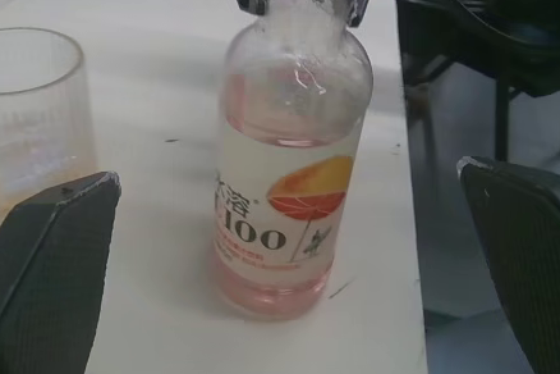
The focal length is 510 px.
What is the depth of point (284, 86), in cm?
18.8
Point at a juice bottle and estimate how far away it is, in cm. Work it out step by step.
Location: (297, 91)
Edge pixels: (225, 72), (369, 94)
Span in pixels = √((369 − 225)² + (94 − 72)²) = 146 px
Physical span ≈ 5.7 cm
Depth = focal length × physical span ÷ span in pixels = 510 × 5.7 ÷ 146 = 19.9 cm
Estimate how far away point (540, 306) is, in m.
0.074
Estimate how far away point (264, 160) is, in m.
0.197
